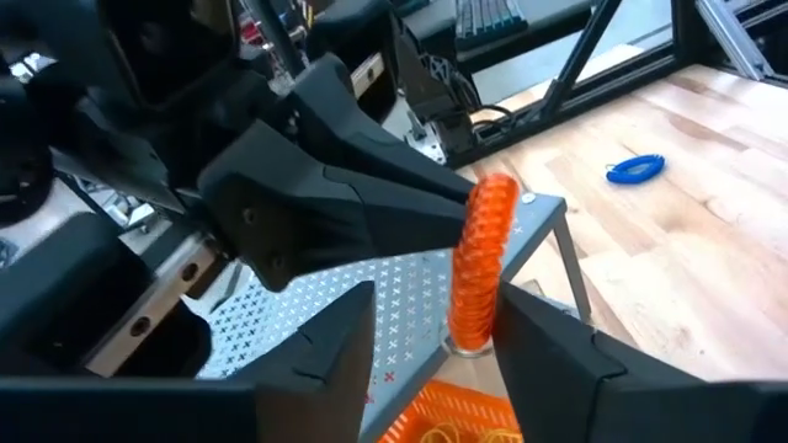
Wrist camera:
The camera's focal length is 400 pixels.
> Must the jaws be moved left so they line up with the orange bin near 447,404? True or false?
false
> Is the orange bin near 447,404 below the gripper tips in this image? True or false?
true
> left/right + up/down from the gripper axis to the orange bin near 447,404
2.7 centimeters to the right, then 17.2 centimeters down
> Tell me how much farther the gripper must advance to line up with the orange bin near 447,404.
13.7 centimeters
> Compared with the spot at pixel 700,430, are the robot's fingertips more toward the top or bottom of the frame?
top
